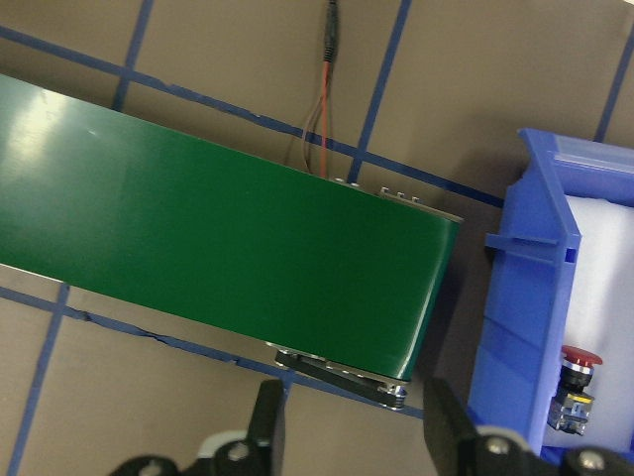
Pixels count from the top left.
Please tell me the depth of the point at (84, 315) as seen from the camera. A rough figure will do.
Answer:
0.46 meters
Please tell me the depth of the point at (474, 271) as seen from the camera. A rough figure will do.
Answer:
0.48 meters
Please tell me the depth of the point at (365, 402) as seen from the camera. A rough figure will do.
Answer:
0.49 meters
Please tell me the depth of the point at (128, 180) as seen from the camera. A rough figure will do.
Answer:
0.38 meters
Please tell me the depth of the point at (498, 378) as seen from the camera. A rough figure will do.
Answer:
0.43 meters
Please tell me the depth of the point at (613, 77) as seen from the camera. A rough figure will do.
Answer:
0.48 meters
